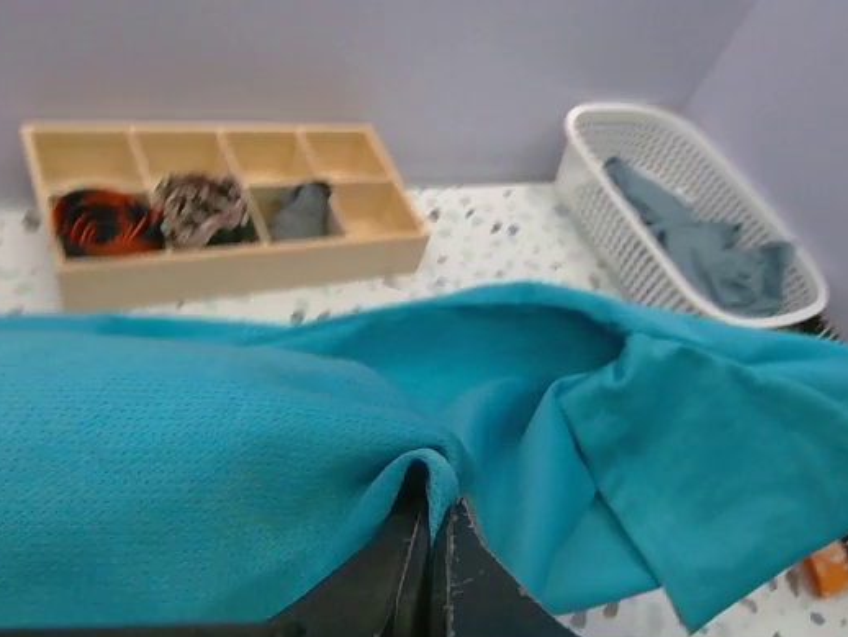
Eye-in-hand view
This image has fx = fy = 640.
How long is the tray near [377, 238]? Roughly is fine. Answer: roughly 0.31m
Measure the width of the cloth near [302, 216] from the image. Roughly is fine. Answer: roughly 0.04m
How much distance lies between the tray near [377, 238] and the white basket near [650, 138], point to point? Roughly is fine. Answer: roughly 0.47m
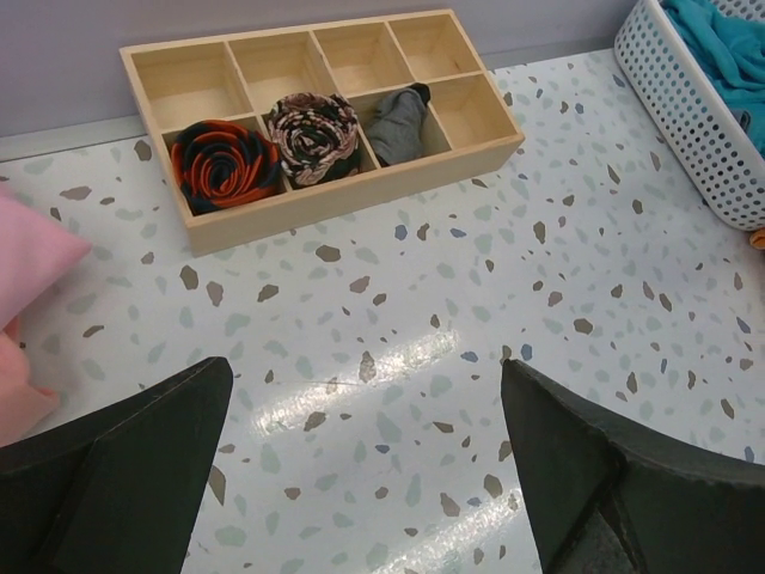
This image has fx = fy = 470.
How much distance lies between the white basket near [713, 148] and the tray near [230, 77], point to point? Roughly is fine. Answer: roughly 0.51m
